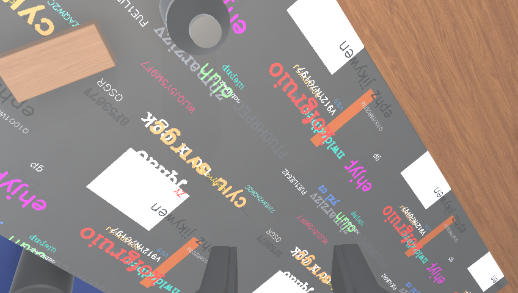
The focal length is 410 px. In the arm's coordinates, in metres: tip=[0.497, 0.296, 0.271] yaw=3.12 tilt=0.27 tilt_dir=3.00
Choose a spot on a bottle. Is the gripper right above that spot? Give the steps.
Bottle: pixel (196, 24)
Spot straight below the gripper: (178, 42)
Offset right in the image ≈ 0.014 m
Offset up in the image ≈ 0.024 m
Image right, in the arm's axes = (cos(yaw), sin(yaw)) = (cos(3.12), sin(3.12)) = (-1.000, 0.022)
Image up, in the arm's axes = (-sin(yaw), cos(yaw)) = (-0.022, -1.000)
Move = offset right · image right + offset up · image up = 0.014 · (-1.000, 0.022) + 0.024 · (-0.022, -1.000) = (-0.015, -0.024) m
Target = tip + move = (0.497, 0.296) + (-0.015, -0.024) = (0.482, 0.272) m
Length of the move = √((-0.015)² + (-0.024)²) = 0.028 m
Lined up (within 0.02 m)? 0.028 ≥ 0.02, so no
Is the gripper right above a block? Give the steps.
Block: pixel (56, 60)
Spot straight below the gripper: (178, 42)
Offset right in the image ≈ -0.132 m
Offset up in the image ≈ -0.029 m
Image right, in the arm's axes = (cos(yaw), sin(yaw)) = (cos(3.12), sin(3.12)) = (-1.000, 0.022)
Image up, in the arm's axes = (-sin(yaw), cos(yaw)) = (-0.022, -1.000)
Move = offset right · image right + offset up · image up = -0.132 · (-1.000, 0.022) + (-0.029) · (-0.022, -1.000) = (0.133, 0.026) m
Target = tip + move = (0.497, 0.296) + (0.133, 0.026) = (0.630, 0.322) m
Length of the move = √(0.133² + 0.026²) = 0.136 m
Lined up (within 0.02 m)? 0.136 ≥ 0.02, so no
